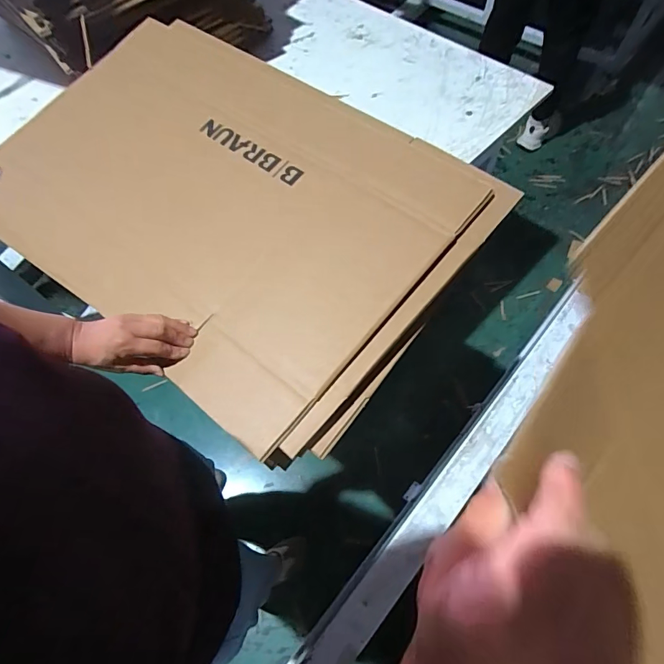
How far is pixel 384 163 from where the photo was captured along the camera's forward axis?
643 millimetres

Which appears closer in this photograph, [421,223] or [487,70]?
[421,223]

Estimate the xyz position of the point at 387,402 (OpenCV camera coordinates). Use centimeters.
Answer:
(19.9, 25.8, 152.6)

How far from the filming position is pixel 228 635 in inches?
19.20

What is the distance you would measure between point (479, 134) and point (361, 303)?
2.546 feet

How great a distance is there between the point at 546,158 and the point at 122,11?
191.1cm

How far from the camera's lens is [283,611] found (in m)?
1.224

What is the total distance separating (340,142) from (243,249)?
0.234m

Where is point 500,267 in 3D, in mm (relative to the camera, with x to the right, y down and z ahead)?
(699, -266, 1797)

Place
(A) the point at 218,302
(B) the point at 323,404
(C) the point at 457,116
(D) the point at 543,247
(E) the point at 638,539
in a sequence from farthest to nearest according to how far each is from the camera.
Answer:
(D) the point at 543,247 → (C) the point at 457,116 → (E) the point at 638,539 → (A) the point at 218,302 → (B) the point at 323,404

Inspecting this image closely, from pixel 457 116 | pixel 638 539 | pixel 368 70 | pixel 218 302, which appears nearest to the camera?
pixel 218 302

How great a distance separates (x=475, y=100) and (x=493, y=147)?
0.507ft

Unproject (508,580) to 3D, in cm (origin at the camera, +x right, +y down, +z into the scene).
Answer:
(6.9, 9.7, 16.1)

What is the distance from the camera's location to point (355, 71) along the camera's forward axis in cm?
124.9

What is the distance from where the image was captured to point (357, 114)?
71.6 cm

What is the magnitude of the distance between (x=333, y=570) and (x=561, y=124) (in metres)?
2.234

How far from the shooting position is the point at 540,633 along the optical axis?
155mm

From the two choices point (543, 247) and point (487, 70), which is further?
point (543, 247)

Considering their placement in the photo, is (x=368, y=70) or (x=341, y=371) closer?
(x=341, y=371)

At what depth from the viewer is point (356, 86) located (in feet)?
4.219

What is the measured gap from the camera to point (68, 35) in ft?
3.038

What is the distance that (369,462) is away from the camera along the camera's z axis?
1372 millimetres

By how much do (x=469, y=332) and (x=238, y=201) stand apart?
1.229 meters
